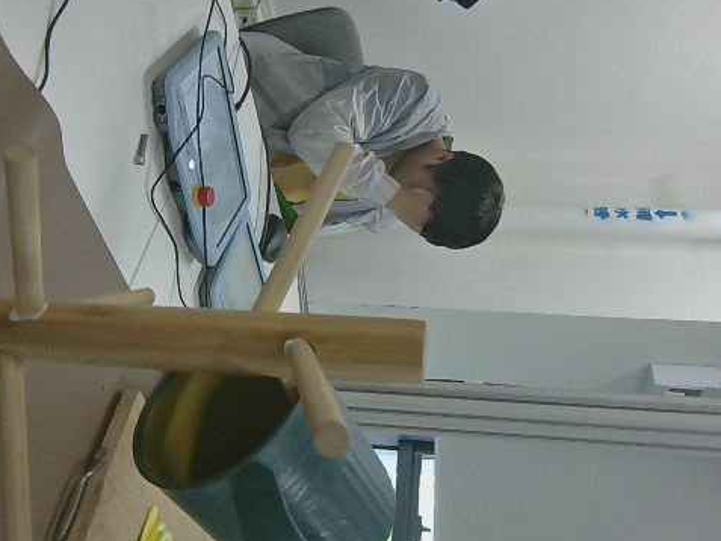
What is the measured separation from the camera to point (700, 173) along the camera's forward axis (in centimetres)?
286.2

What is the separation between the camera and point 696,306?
263.6 centimetres

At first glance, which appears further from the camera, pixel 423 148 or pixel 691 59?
pixel 691 59

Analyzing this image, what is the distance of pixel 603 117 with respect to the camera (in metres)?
2.731

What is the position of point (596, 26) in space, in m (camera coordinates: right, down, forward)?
(0.834, -0.864, 2.468)

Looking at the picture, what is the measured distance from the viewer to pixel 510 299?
2.715 metres

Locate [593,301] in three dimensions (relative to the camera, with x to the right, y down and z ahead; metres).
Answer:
(0.879, 0.116, 2.683)

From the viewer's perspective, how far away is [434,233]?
5.068ft

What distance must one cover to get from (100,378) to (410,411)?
0.292m

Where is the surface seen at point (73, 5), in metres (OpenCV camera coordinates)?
(-0.294, -0.271, 0.702)

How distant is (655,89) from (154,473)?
2.725 metres

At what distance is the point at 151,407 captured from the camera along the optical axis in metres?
0.297

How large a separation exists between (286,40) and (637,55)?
1490 mm

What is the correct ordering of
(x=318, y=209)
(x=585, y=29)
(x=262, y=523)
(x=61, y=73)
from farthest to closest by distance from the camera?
(x=585, y=29) > (x=61, y=73) > (x=318, y=209) > (x=262, y=523)

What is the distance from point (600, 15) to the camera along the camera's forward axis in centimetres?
243.9

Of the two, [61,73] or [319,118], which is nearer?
[61,73]

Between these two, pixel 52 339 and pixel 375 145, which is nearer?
pixel 52 339

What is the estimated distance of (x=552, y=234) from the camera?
281.7 cm

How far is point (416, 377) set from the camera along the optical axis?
255mm

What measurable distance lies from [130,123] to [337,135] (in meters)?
0.724

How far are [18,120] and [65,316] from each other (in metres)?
0.259

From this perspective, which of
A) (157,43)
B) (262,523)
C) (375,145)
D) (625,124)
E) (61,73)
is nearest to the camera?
(262,523)

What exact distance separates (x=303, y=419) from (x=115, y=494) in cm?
40.3
